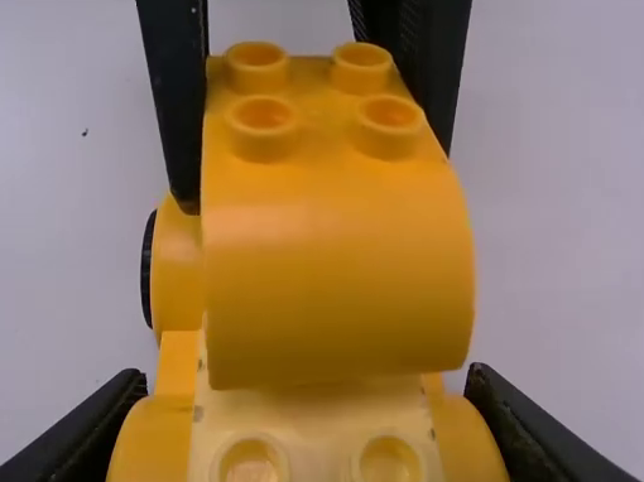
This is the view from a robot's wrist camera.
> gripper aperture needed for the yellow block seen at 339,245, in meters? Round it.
0.03
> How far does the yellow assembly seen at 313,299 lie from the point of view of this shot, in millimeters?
57
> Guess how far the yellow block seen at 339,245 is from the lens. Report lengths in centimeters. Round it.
6
